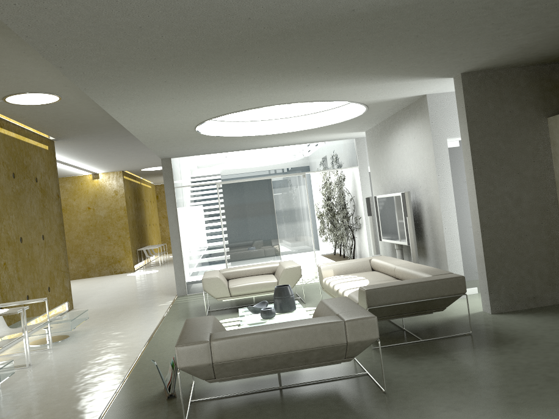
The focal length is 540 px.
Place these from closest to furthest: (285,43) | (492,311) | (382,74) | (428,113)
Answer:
1. (285,43)
2. (382,74)
3. (492,311)
4. (428,113)

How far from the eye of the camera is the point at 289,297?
6492 millimetres

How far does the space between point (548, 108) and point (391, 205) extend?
9.34 feet

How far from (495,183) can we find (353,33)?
2.85 meters

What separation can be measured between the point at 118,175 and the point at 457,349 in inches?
573

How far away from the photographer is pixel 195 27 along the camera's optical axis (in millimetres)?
3579

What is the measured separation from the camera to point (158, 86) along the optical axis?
499cm

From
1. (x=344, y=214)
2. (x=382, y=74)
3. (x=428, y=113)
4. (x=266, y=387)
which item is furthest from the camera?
(x=344, y=214)

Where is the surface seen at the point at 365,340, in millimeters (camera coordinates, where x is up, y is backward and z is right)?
(-958, -3962, 632)

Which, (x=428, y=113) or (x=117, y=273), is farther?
(x=117, y=273)

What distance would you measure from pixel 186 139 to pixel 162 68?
405 cm

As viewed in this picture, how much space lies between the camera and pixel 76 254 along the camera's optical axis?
17.3 meters

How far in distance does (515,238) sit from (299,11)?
12.8ft

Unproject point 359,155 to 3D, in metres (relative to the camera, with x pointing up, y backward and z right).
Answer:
(1.11, -10.98, 1.62)

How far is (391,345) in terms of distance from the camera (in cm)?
520

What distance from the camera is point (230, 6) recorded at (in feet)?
10.8

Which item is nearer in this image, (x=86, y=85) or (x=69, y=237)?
(x=86, y=85)

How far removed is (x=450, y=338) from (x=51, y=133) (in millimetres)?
7809

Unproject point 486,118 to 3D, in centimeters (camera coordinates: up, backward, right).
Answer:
(102, -600, 232)

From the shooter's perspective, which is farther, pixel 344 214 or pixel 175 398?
pixel 344 214

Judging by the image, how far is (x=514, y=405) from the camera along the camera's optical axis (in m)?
3.49

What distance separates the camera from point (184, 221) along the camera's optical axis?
34.9ft

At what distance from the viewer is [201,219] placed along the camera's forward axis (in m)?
10.7
